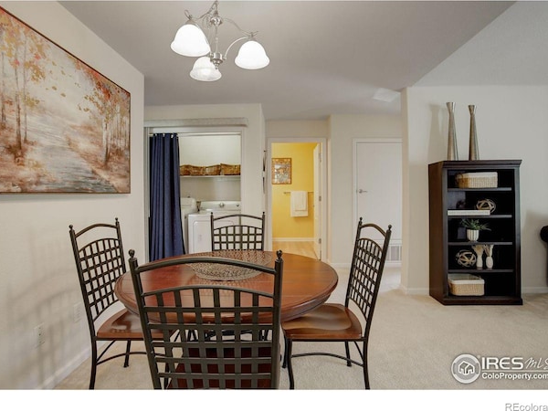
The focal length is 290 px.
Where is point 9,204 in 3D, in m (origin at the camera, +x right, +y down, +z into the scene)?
(-1.32, -0.01, 1.44)

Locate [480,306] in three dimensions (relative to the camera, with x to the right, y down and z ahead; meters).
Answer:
(2.07, 1.01, 2.93)

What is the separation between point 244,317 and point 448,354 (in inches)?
69.4

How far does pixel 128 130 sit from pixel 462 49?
291 centimetres

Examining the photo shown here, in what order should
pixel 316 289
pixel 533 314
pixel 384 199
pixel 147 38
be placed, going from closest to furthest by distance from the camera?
1. pixel 316 289
2. pixel 147 38
3. pixel 533 314
4. pixel 384 199

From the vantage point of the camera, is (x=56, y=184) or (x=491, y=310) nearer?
(x=56, y=184)

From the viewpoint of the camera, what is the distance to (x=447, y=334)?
7.66 ft

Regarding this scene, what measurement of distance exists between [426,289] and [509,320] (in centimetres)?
78

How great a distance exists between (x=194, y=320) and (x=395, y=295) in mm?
2767

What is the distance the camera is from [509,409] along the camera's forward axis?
1.11m

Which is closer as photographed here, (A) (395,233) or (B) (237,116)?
(B) (237,116)

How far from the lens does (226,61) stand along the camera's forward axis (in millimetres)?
2510

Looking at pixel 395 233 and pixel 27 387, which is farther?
pixel 395 233

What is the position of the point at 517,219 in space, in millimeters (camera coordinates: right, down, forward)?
(2427, 141, 2921)

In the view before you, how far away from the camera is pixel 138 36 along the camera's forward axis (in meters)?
2.11

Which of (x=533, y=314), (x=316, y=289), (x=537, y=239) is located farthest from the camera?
(x=537, y=239)

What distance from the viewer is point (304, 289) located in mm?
1293

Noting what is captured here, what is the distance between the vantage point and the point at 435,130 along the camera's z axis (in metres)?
3.24

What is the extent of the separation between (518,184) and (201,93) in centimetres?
344

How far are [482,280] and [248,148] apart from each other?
9.79ft

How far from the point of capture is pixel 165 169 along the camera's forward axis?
376 cm

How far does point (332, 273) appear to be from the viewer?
1565 millimetres

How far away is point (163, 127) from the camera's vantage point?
3.72 meters
